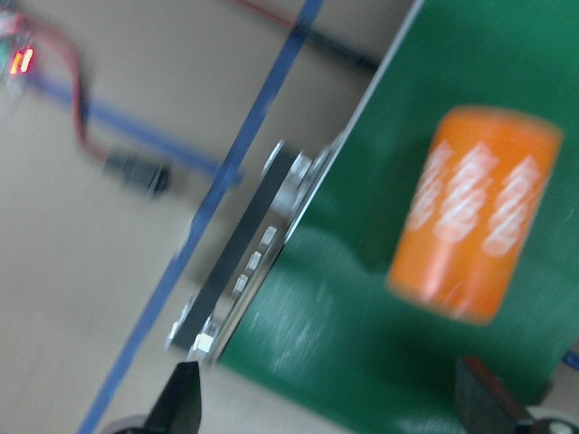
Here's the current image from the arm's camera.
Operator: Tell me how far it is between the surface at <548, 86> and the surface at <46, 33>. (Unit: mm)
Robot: 278 mm.
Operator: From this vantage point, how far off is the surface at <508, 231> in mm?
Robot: 167 mm.
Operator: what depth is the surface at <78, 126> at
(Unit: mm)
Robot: 260 mm.
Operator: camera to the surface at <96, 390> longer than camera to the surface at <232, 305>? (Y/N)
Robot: Y.
